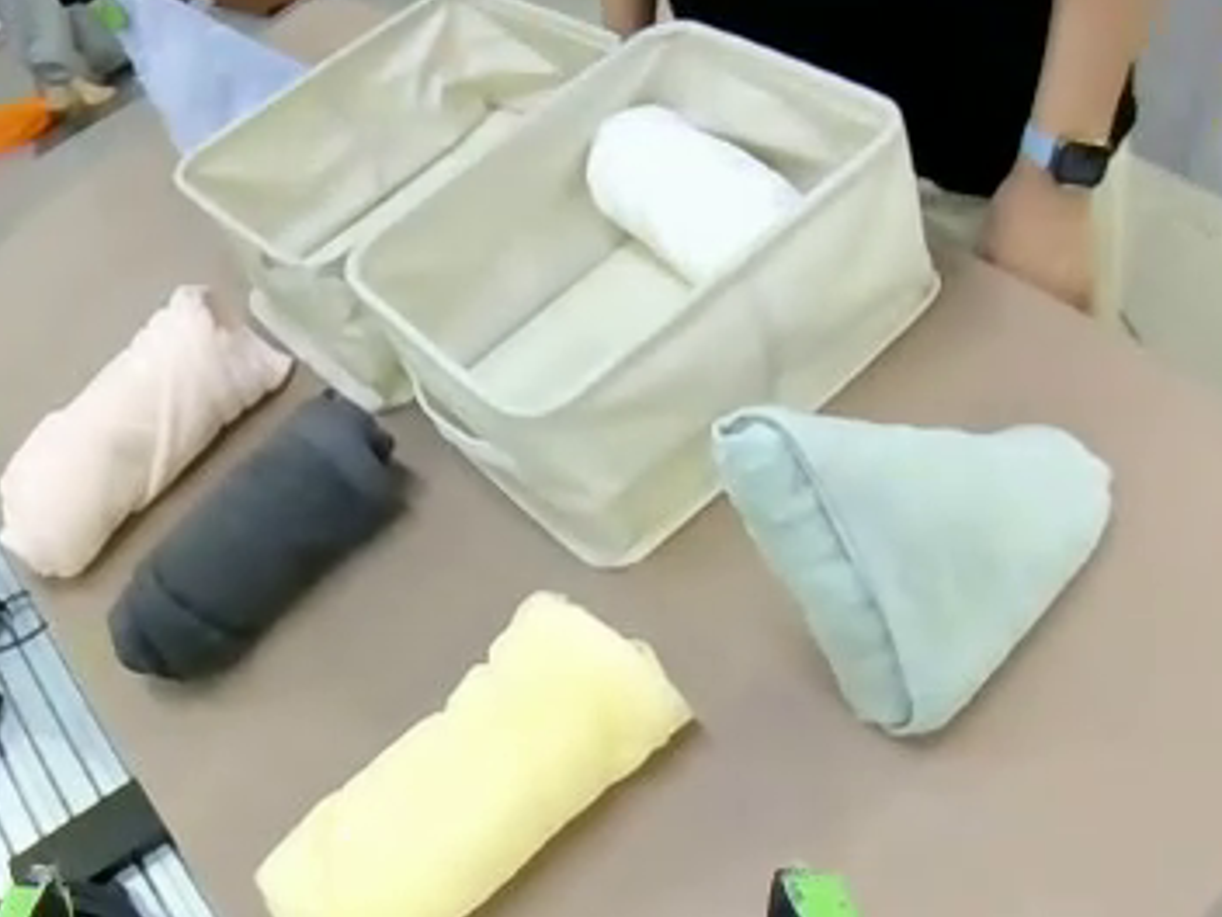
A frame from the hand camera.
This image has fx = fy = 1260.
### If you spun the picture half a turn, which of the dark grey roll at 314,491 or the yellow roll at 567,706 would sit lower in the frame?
the dark grey roll

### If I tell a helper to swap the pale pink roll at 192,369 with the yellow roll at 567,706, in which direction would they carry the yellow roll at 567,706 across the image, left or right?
left

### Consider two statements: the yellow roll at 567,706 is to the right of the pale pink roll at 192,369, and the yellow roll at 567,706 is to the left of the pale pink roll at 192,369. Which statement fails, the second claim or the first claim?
the second claim

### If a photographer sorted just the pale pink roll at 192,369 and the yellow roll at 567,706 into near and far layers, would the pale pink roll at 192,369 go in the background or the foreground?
the background

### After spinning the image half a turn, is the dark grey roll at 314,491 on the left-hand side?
no

